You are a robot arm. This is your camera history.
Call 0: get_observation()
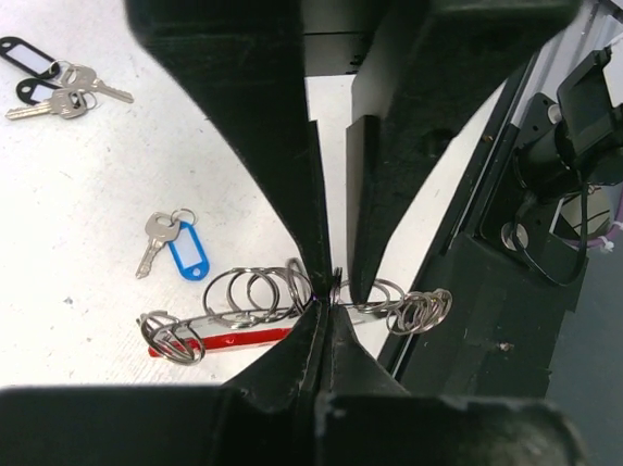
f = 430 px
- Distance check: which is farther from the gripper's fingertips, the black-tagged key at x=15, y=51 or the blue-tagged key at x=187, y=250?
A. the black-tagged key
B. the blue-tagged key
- A
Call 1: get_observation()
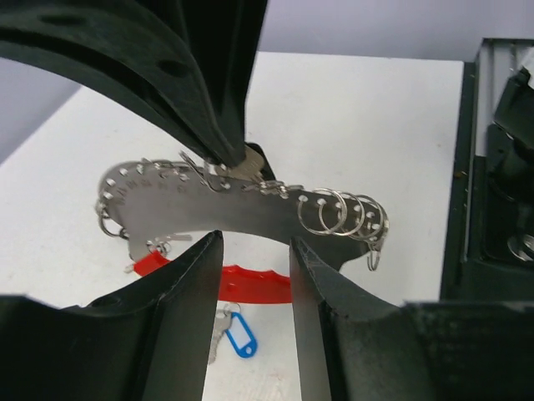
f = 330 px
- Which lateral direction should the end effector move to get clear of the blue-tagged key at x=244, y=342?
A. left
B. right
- B
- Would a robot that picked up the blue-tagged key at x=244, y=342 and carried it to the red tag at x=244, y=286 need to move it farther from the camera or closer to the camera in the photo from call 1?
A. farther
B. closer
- B
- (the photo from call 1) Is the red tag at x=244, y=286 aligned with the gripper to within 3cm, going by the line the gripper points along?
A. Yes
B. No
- B
